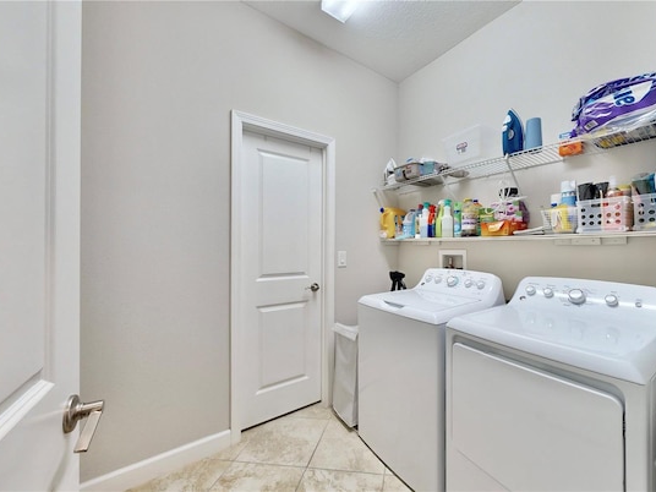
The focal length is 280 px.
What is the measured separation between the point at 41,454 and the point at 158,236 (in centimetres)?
127

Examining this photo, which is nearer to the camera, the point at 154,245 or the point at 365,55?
the point at 154,245

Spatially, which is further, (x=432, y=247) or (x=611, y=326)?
(x=432, y=247)

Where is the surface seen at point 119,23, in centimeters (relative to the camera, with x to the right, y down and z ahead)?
(-104, -111, 143)

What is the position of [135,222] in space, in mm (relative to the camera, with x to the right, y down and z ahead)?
(-988, -122, 1472)

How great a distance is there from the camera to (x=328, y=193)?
216 centimetres

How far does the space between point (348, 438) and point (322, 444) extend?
169 millimetres

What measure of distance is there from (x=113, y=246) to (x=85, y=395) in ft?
2.31

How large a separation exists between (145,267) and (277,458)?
1.31m

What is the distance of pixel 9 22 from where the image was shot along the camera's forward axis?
1.18 feet

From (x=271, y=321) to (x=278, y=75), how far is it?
1.70m

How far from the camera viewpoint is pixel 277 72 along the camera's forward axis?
1.92 metres

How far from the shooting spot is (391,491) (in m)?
1.39

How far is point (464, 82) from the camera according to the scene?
2002 mm

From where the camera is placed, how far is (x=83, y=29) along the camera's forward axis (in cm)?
134

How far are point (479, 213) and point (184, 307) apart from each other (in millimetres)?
1875

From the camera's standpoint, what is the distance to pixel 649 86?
1.05m

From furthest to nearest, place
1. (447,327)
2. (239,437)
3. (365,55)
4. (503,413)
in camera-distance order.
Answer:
(365,55) → (239,437) → (447,327) → (503,413)

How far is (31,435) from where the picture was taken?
1.29 ft

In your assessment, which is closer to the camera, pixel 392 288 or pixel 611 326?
pixel 611 326

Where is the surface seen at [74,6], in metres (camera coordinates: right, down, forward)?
(-0.51, -0.48, 0.58)

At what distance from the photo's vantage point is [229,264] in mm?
1749

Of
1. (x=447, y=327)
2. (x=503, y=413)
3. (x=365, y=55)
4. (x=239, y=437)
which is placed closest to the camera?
(x=503, y=413)
